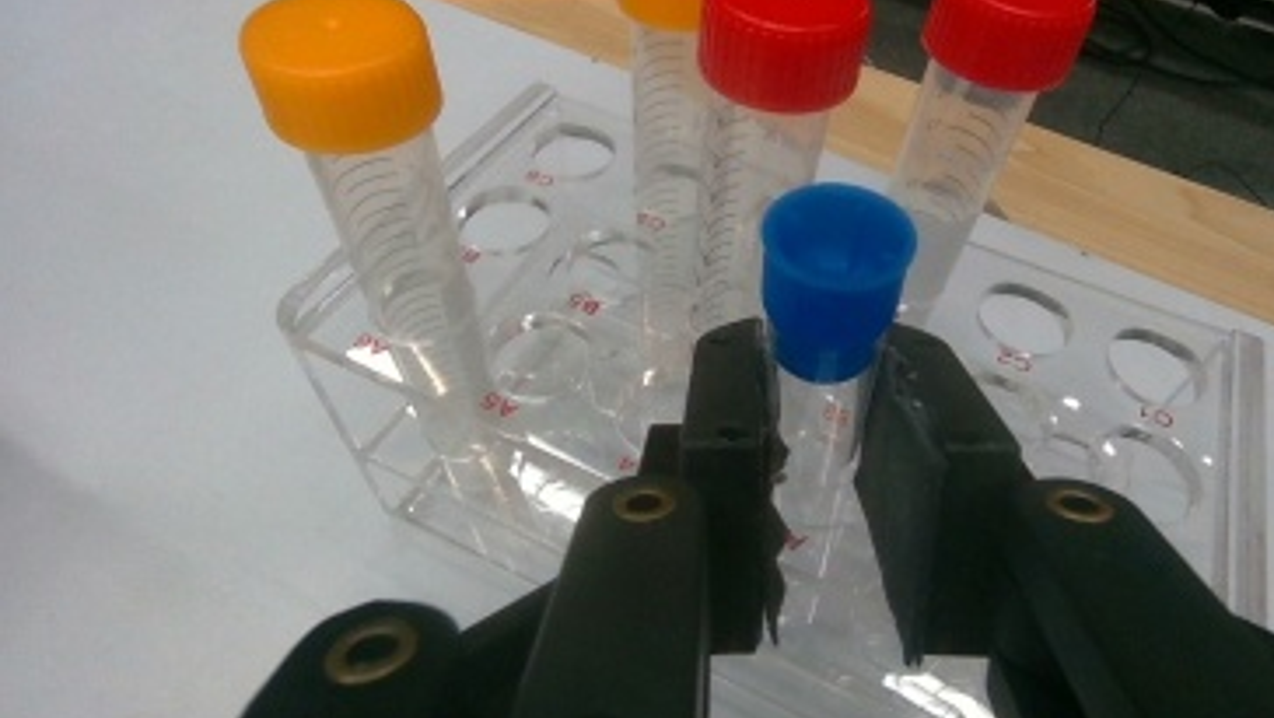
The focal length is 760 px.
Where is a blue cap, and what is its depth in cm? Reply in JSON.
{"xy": [838, 232], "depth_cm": 6.8}
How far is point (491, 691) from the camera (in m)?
0.06
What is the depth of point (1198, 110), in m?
1.50
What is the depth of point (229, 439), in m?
0.19
